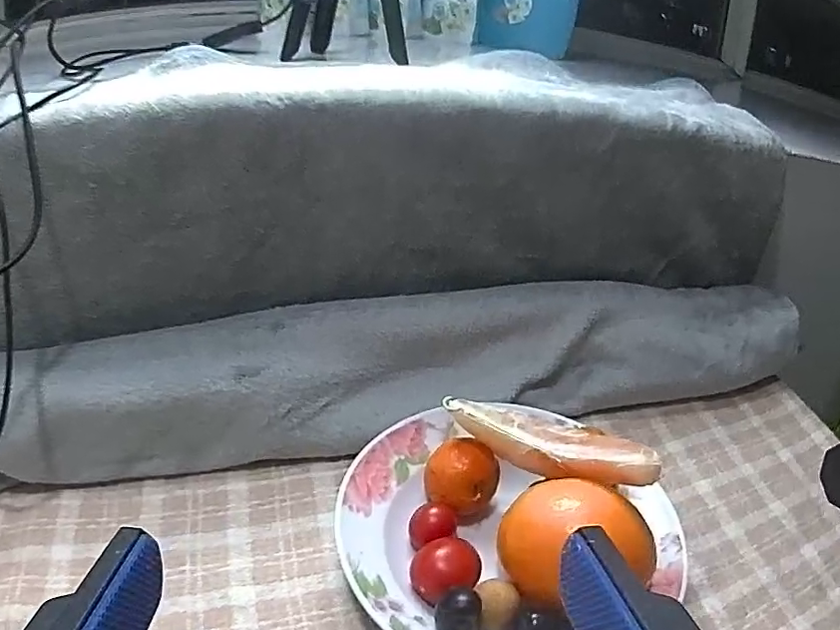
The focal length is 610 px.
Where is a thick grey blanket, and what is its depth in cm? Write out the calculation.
Location: (331, 380)
Edges: (240, 317), (257, 460)
Apparent size = √((257 - 240)² + (460 - 317)²) = 144 px
Real size ≈ 8.2 cm
Depth = focal length · real size / apparent size = 610 · 8.2 / 144 = 34.7 cm
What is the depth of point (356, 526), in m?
0.287
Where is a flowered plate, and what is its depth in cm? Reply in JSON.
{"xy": [381, 489], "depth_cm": 31.2}
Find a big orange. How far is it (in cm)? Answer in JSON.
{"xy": [536, 525], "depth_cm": 25.5}
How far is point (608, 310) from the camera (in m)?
0.390
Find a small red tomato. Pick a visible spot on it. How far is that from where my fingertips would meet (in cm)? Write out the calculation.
Where the fingertips would meet: pixel (360, 529), depth ≈ 13.1 cm
Small red tomato: pixel (448, 565), depth ≈ 26.8 cm
Forward = object depth - fingertip depth = 26.8 - 13.1 = 13.7 cm
Right of the fingertips ≈ 4.0 cm
Down from the fingertips ≈ 5.4 cm
Straight-line distance = √(forward² + right² + down²) = √(13.7² + 4.0² + 5.4²) = 15.3 cm
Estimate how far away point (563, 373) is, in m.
0.393
